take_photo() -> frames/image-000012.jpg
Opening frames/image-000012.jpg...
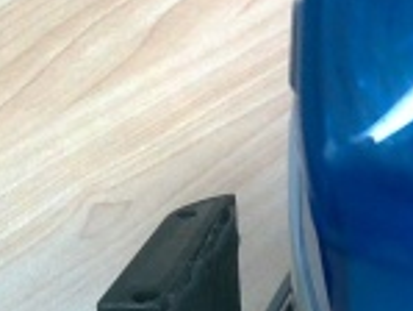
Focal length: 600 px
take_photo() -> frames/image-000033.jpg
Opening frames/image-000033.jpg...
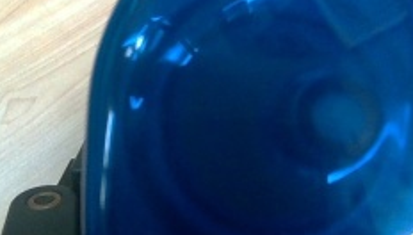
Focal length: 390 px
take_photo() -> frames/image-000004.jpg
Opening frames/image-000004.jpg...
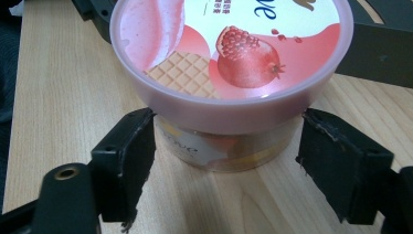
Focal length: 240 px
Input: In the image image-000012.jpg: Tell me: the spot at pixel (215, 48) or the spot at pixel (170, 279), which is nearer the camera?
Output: The spot at pixel (170, 279)
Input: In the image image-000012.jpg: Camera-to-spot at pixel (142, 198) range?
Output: Roughly 23.6 cm
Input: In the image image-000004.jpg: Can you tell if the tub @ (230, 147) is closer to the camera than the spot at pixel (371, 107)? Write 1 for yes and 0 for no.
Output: 1
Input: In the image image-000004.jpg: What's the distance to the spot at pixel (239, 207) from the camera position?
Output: Roughly 12.3 cm
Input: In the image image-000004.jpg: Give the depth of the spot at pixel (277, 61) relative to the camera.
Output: Roughly 7.4 cm
